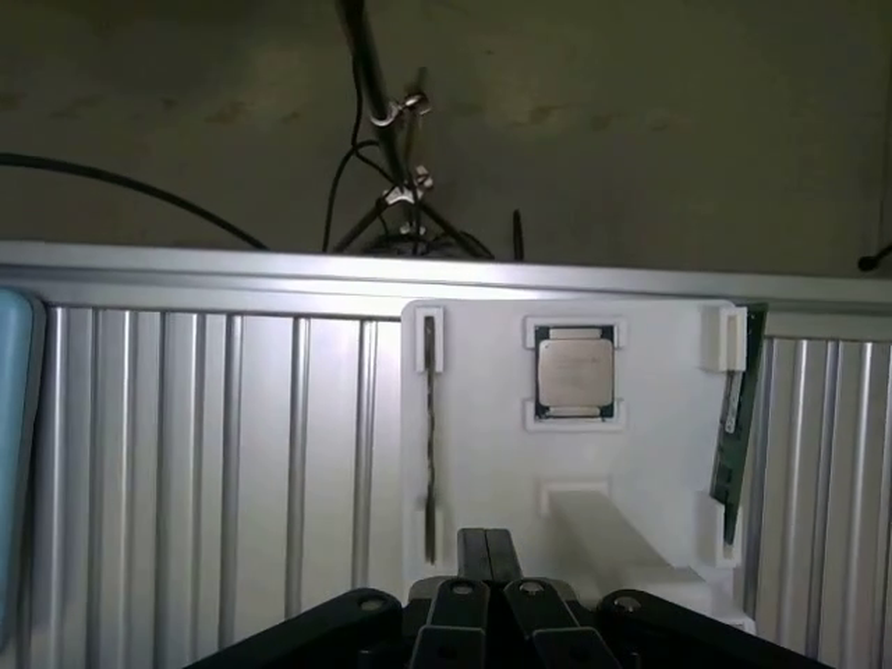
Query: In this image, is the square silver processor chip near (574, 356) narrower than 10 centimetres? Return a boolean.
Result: True
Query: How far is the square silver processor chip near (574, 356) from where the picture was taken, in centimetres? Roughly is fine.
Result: The z-distance from the camera to the square silver processor chip near (574, 356) is 30 centimetres.
